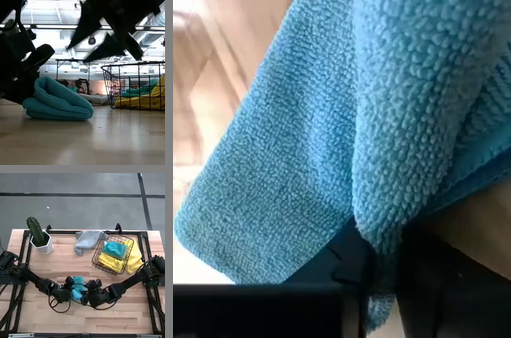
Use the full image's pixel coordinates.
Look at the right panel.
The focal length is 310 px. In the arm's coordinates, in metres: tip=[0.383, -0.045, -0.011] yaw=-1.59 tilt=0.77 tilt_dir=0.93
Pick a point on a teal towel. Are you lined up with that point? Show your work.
Teal towel: pixel (363, 141)
Going straight down, the gripper lands at: (391, 223)
Error right in the image ≈ 0.014 m (measured parallel to the ground, though from here the point appears left of the landing spot)
Error up in the image ≈ 0.025 m
Image right, in the arm's axes = (cos(yaw), sin(yaw)) = (cos(-1.59), sin(-1.59)) = (-0.019, -1.000)
Image up, in the arm's axes = (-sin(yaw), cos(yaw)) = (1.000, -0.019)
Move = error right × image right + error up × image up = 0.014 × (-0.019, -1.000) + 0.025 × (1.000, -0.019) = (0.025, -0.014) m
Target = tip + move = (0.383, -0.045) + (0.025, -0.014) = (0.408, -0.059) m
Distance to move = √(0.025² + (-0.014)²) = 0.029 m
Lined up (within 0.02 m)? 0.029 ≥ 0.02, so no
